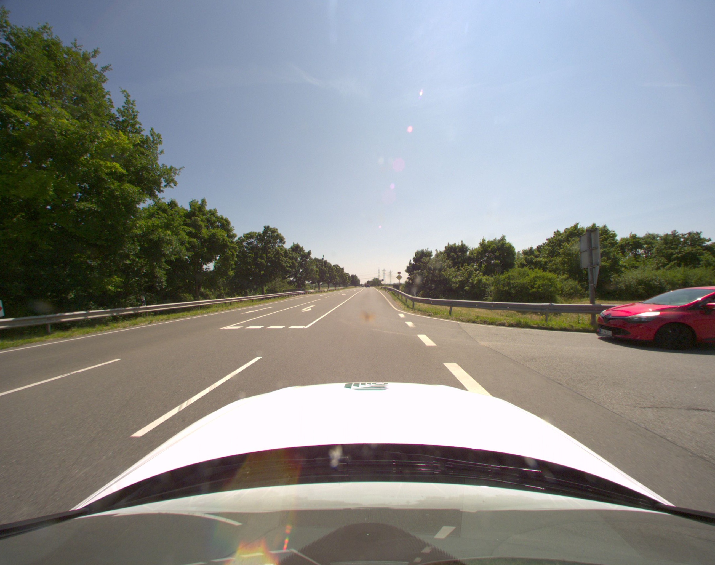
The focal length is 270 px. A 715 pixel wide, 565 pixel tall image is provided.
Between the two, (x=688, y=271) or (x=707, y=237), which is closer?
(x=688, y=271)

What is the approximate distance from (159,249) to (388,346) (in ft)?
42.8

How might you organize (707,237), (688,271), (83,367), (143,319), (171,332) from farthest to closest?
(707,237) > (688,271) > (143,319) > (171,332) > (83,367)

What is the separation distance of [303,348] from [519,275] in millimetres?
28446

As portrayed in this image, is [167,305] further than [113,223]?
Yes

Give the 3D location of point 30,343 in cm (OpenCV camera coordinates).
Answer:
(-986, 183, 794)

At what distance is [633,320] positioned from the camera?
636 centimetres

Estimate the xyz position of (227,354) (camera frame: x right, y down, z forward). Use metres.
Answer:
(-3.06, 1.65, 6.08)

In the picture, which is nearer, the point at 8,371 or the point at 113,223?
the point at 8,371

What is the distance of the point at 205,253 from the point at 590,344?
20423mm

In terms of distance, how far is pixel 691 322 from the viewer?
590cm

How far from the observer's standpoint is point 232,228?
21.9 m

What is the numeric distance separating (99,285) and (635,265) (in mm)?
60938

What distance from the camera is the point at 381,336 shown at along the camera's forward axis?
7.82 metres

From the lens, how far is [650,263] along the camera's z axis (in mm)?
38351

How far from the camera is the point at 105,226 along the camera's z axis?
11.0 metres

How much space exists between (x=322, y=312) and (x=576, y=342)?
1121cm

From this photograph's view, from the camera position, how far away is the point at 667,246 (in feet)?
127

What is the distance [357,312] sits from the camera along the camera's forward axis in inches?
583

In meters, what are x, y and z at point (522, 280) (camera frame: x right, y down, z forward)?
(16.12, -0.04, 26.93)

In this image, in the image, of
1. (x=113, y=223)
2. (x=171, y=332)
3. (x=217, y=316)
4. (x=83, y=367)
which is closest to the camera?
(x=83, y=367)

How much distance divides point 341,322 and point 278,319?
314cm

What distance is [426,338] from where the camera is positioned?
24.6 ft
